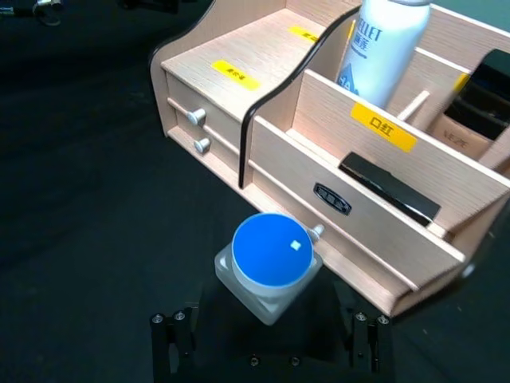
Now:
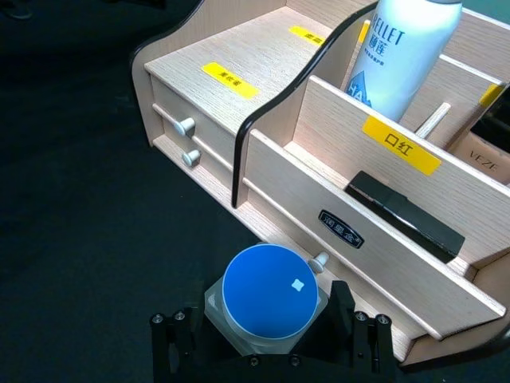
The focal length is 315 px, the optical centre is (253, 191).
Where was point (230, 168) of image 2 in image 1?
[237, 153]
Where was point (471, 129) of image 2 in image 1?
[444, 112]
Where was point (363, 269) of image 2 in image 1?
[353, 234]
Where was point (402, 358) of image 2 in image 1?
[388, 313]
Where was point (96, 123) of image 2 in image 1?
[115, 117]
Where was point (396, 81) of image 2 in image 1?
[378, 72]
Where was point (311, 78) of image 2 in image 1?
[306, 71]
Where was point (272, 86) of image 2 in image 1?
[273, 79]
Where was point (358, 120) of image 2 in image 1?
[347, 106]
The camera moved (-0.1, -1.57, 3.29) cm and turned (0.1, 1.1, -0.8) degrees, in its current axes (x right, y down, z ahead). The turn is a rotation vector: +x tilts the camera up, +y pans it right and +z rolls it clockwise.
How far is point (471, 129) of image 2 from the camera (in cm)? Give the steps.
Same point in image 1: (444, 112)
Lens distortion: small
With the camera's turn undone = (444, 112) rotated by (-0.1, -1.1, 0.8) degrees = (437, 116)
Parallax in x = 437 - 471 = -34 px
Pixels from centre = 437 - 253 = 184 px
Depth = (focal length * move right - pixels from centre * move ahead) / parallax = (315 * (-0.1) - 184 * 3.29) / (-34) = (-31.5 - 605.36) / (-34) = -636.86 / (-34) = 18.7 cm
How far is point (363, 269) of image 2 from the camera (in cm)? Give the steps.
Same point in image 1: (353, 234)
Lens distortion: small
With the camera's turn undone = (353, 234) rotated by (-0.1, -1.1, 0.8) degrees = (346, 236)
Parallax in y = 236 - 269 = -33 px
Pixels from centre = 236 - 191 = 45 px
Depth = (focal length * move down - pixels from centre * move ahead) / parallax = (315 * (-1.57) - 45 * 3.29) / (-33) = (-494.55 - 148.05) / (-33) = -642.6 / (-33) = 19.5 cm
